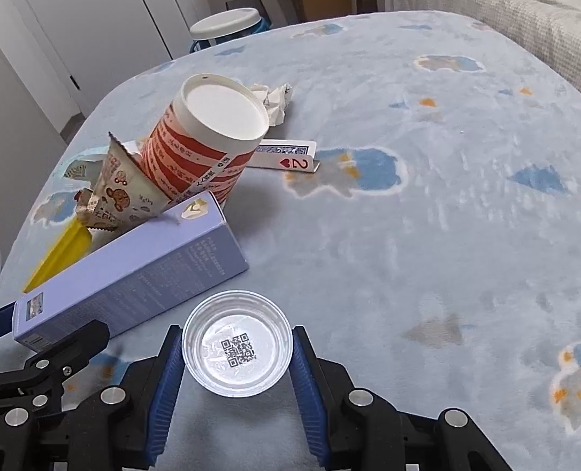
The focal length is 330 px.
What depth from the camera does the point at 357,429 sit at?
7.0 centimetres

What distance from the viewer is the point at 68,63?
4.694ft

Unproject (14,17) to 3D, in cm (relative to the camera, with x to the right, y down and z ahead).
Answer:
(-146.0, -129.8, 103.1)

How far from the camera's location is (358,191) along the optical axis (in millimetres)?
215

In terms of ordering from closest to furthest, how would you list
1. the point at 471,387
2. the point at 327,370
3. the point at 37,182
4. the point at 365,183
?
the point at 327,370, the point at 471,387, the point at 365,183, the point at 37,182

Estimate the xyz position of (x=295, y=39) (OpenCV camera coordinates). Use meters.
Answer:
(0.018, -0.299, 0.438)

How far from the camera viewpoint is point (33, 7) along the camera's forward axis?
1073 mm

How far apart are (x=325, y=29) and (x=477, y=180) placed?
381mm

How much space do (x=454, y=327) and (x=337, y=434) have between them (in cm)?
10.6

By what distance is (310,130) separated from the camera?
270mm

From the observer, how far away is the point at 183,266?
0.544ft

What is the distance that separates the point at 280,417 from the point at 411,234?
124 mm

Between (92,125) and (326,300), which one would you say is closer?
(326,300)

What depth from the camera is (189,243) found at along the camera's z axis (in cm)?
15.8

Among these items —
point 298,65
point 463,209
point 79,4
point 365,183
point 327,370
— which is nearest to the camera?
point 327,370

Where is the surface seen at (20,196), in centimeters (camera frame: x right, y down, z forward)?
(-73.5, -12.3, 67.5)

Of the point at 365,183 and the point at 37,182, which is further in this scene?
the point at 37,182

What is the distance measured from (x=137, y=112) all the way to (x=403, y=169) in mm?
353

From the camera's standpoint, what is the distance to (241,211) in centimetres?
22.4

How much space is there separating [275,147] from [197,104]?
97 millimetres

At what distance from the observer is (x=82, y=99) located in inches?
64.49

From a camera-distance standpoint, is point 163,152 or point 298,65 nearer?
point 163,152

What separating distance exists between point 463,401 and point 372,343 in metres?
0.055
